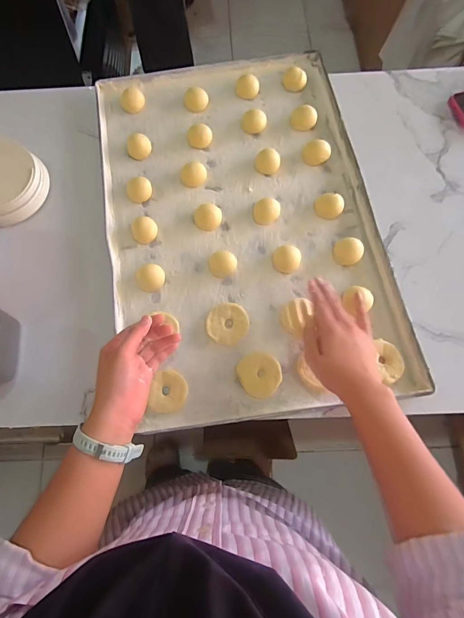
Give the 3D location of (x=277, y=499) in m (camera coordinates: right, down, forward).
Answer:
(0.068, 0.299, 0.555)

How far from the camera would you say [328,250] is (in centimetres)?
55.2

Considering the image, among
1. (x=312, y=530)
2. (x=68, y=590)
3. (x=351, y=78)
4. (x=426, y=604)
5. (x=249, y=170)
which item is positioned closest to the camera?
(x=68, y=590)

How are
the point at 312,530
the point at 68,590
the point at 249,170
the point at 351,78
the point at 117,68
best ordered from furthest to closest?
the point at 117,68 → the point at 351,78 → the point at 249,170 → the point at 312,530 → the point at 68,590

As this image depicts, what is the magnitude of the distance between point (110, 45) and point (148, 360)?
1577 millimetres

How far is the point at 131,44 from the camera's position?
1.632m

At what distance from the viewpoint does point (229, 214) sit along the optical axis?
1.826 ft

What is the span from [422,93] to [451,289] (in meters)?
0.362

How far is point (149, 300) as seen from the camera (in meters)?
0.506

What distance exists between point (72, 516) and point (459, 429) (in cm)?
126.5

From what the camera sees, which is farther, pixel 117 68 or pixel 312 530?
pixel 117 68

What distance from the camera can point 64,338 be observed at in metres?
0.476

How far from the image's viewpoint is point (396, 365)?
0.494 metres

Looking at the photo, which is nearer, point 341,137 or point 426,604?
point 426,604

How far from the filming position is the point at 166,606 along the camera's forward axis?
0.183 metres

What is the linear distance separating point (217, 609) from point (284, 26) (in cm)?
229.0

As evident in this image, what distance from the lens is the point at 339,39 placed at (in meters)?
1.866

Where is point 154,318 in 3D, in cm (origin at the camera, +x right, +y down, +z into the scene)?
(-9.4, 1.1, 40.5)

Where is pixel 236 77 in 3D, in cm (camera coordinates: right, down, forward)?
(0.4, -41.3, 61.8)

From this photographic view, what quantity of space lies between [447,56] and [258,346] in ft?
3.922

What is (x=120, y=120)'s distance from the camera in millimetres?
599

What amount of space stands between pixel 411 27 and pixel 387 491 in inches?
60.50

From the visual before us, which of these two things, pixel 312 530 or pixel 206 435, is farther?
pixel 206 435
